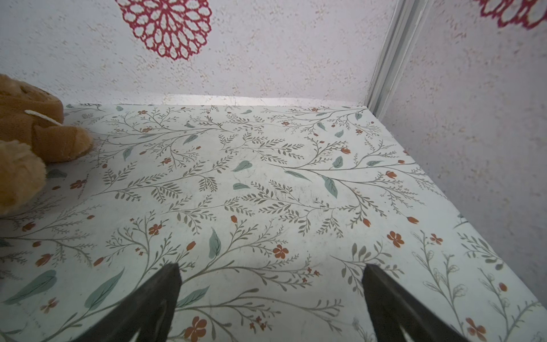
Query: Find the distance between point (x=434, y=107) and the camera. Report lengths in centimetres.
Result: around 33.5 centimetres
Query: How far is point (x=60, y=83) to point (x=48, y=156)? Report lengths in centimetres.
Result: around 27.7 centimetres
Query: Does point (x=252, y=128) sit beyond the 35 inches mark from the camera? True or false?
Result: false
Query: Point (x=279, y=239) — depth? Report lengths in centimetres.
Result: around 20.7 centimetres
